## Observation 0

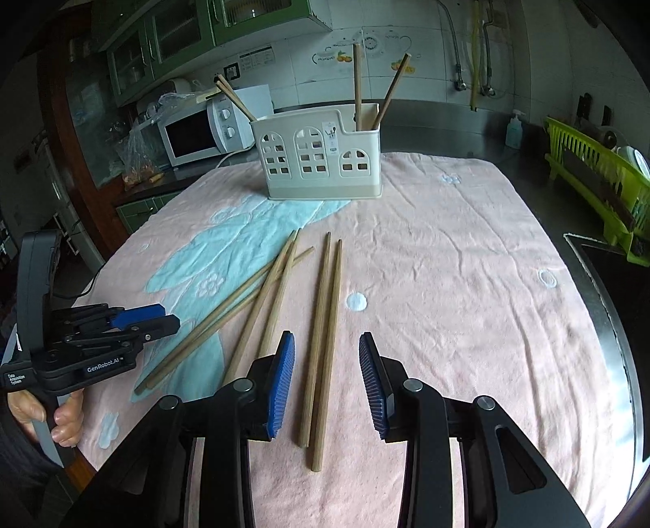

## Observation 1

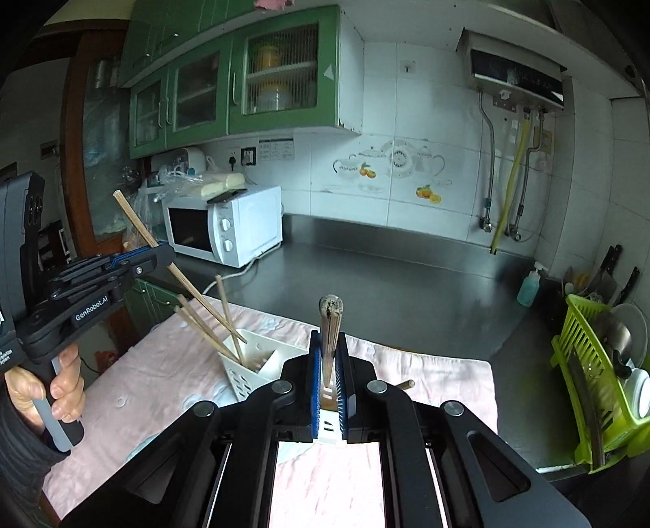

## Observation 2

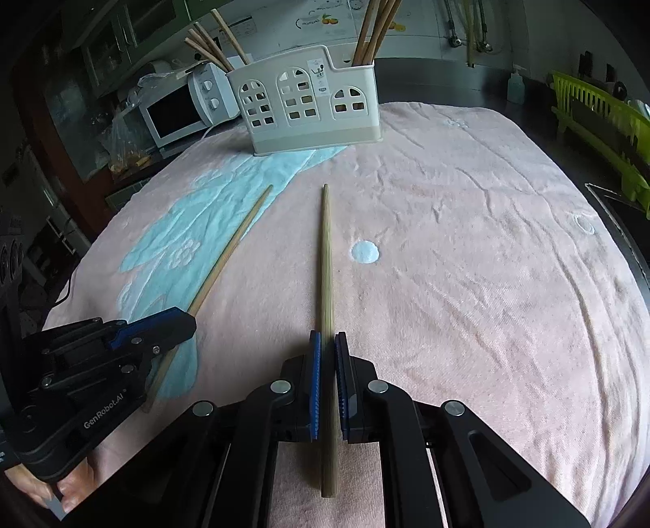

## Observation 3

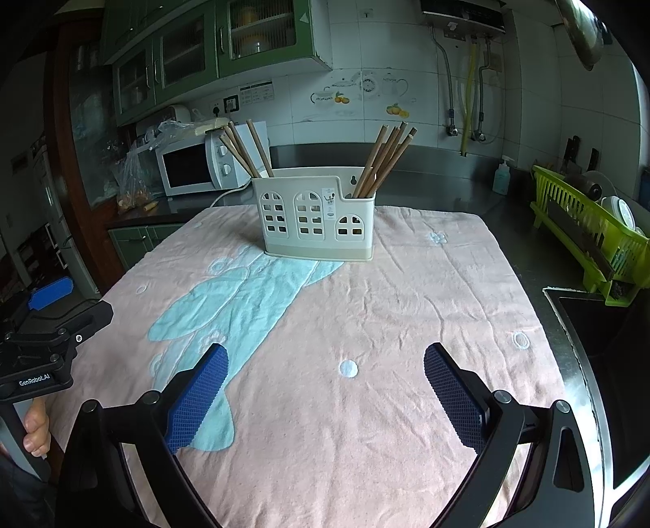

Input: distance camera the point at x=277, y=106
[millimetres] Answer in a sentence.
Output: I'd estimate 960 mm.
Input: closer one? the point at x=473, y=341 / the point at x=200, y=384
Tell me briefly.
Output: Closer: the point at x=200, y=384
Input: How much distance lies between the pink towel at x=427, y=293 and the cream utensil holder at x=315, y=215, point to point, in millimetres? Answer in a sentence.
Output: It comes to 204 mm.
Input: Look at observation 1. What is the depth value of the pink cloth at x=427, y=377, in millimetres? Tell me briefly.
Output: Approximately 443 mm.
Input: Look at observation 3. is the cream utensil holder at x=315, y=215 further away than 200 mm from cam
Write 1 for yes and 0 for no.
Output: 1
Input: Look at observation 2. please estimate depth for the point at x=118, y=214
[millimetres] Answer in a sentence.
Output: It's roughly 381 mm from the lens.
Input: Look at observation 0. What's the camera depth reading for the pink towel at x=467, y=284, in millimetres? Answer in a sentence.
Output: Its depth is about 222 mm.
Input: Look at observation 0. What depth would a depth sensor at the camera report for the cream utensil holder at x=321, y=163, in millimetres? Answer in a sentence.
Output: The camera is 345 mm from the cream utensil holder at x=321, y=163.
